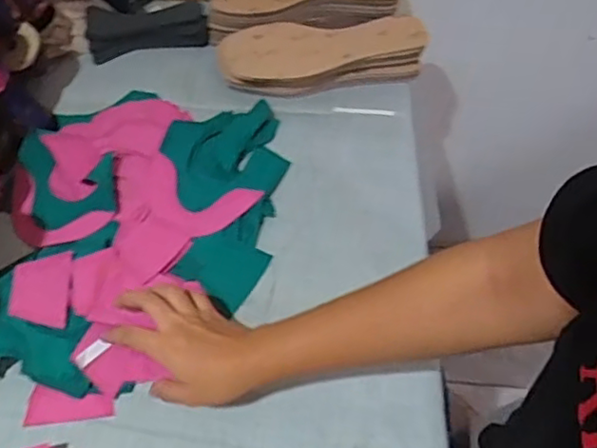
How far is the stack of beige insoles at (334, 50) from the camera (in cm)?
78.0
